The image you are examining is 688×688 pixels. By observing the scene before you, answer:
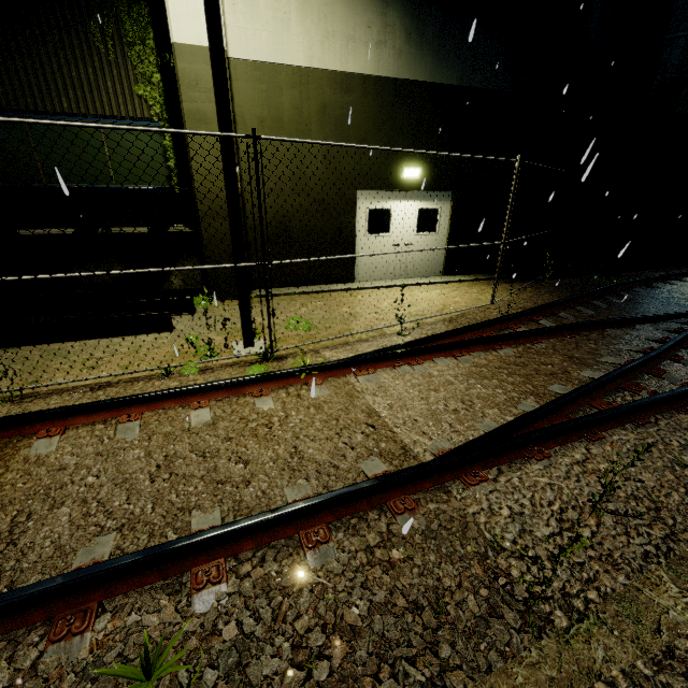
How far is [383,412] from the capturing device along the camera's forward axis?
394 cm

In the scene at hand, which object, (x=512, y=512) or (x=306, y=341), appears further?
(x=306, y=341)

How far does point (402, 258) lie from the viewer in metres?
10.4

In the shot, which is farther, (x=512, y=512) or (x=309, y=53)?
(x=309, y=53)

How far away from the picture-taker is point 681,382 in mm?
4590

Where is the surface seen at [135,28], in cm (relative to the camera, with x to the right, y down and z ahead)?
(-473, -718, 782)

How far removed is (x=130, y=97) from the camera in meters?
8.27

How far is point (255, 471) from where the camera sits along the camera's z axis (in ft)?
10.1

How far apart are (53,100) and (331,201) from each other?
22.0 feet

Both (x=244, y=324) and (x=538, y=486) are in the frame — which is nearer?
(x=538, y=486)

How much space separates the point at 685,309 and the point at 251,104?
10495 millimetres

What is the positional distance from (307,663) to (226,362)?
4.05 meters

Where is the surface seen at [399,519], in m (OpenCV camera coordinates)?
(0.42, 1.33, 2.60)

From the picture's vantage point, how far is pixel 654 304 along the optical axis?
25.3ft

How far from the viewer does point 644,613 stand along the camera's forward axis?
2.21 metres

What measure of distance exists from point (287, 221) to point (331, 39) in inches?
159

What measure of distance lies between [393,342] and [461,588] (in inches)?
159

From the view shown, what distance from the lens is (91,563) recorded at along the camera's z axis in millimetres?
2230

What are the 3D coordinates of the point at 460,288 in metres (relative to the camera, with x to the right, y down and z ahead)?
(3.37, -1.60, 9.95)

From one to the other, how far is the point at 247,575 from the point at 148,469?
4.81 ft

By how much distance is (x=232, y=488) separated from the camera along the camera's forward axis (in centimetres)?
291

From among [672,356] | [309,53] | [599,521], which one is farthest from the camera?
[309,53]

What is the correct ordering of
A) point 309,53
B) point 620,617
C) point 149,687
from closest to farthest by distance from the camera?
1. point 149,687
2. point 620,617
3. point 309,53
